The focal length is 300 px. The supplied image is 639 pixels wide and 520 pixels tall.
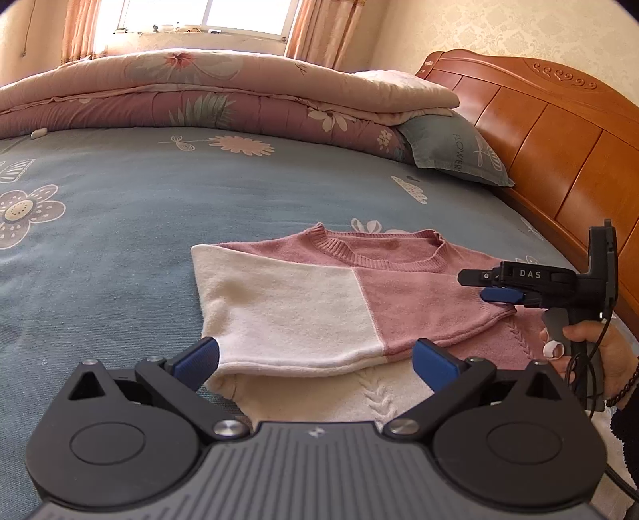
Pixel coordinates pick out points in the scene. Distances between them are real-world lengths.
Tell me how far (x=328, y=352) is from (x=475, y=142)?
2.996 feet

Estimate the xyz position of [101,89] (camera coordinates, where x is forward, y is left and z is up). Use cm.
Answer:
(52.4, 57.0, 47.9)

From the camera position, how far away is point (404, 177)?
2.340 feet

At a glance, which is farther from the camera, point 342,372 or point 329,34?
point 329,34

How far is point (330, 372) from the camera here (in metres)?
0.209

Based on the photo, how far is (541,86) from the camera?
2.443 ft

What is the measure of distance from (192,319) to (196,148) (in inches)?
17.33

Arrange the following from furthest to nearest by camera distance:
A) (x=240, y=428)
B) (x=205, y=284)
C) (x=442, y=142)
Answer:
(x=442, y=142)
(x=205, y=284)
(x=240, y=428)

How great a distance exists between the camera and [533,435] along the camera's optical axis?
46mm

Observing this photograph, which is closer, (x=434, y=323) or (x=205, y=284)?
(x=205, y=284)

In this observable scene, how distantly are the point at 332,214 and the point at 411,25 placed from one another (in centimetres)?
208.2

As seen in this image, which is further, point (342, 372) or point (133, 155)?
point (133, 155)

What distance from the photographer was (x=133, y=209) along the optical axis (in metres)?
0.316

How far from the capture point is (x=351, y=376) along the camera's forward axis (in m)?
0.219

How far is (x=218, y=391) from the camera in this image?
171mm

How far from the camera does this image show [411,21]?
1.494 meters

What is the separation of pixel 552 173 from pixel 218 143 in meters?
1.016

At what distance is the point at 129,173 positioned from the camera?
38.9 cm

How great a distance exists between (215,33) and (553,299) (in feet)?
8.008

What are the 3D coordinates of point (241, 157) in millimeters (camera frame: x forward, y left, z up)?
(541, 146, 220)

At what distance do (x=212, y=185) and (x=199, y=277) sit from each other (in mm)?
219

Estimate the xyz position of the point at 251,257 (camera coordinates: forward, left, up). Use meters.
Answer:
(0.287, 0.063, 0.012)

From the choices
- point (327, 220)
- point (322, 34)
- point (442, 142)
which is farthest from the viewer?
point (322, 34)
